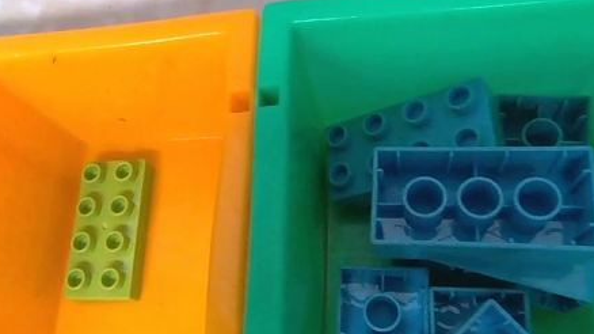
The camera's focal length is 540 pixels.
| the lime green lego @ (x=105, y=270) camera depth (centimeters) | 22.8 |
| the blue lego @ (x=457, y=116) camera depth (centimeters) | 18.5 |
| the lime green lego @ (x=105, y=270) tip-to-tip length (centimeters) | 6.3 |
